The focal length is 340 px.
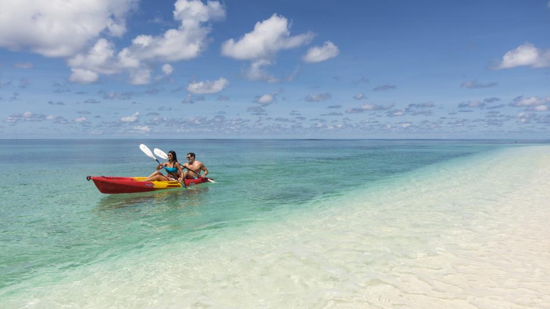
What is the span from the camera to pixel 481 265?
603 centimetres

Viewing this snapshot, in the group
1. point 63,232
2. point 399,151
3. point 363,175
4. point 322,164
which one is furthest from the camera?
point 399,151

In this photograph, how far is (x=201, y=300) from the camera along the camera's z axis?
5.21m

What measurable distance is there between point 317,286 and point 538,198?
11534mm

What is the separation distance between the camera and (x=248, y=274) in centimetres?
619

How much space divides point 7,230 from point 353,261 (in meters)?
9.57

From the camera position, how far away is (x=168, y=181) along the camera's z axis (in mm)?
16039

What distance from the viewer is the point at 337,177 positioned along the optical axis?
2221 centimetres

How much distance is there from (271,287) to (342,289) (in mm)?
1152

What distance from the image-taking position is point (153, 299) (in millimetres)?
5282

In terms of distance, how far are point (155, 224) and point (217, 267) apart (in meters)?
4.36

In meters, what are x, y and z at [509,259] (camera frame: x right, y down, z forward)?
(4.39, 1.96, 6.27)

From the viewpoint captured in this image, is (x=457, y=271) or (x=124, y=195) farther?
(x=124, y=195)

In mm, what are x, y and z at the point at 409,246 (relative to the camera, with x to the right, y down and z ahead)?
(2935, 2011, 7354)

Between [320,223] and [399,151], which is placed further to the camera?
[399,151]

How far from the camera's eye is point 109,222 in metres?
10.5

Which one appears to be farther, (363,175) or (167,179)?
(363,175)

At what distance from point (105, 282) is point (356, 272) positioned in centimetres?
446

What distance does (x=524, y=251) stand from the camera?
6642 mm

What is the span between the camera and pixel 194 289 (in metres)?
5.60

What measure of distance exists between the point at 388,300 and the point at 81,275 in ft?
18.0

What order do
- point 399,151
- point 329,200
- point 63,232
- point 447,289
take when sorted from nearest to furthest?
point 447,289 → point 63,232 → point 329,200 → point 399,151

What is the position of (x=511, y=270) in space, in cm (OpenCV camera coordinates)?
(405, 198, 573)
